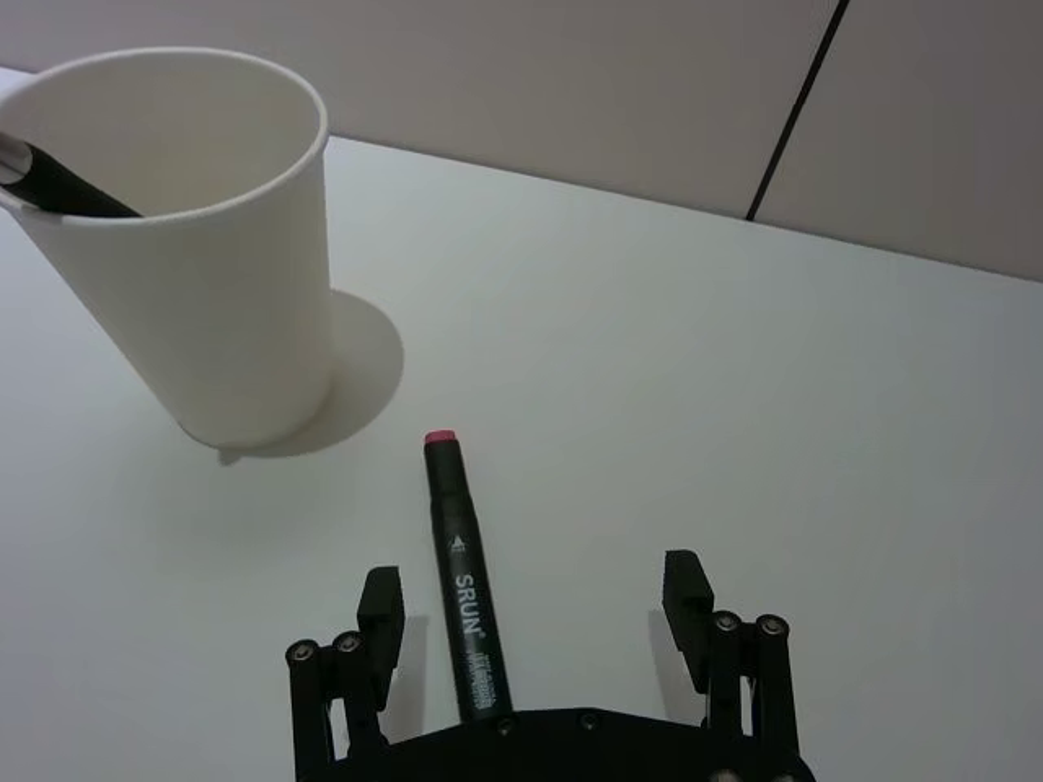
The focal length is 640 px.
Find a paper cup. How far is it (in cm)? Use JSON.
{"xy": [214, 294], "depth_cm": 17.2}
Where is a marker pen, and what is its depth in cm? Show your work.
Location: (460, 605)
Opposite edges: (440, 580), (487, 573)
Size in the image = sqrt((487 - 440)^2 + (580 - 573)^2) = 48 px
Actual size: about 1.5 cm
Depth = focal length * actual size / size in the image = 640 * 1.5 / 48 = 20.0 cm
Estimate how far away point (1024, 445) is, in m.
0.278
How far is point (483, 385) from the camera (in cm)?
27.4
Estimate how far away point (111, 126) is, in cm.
19.7
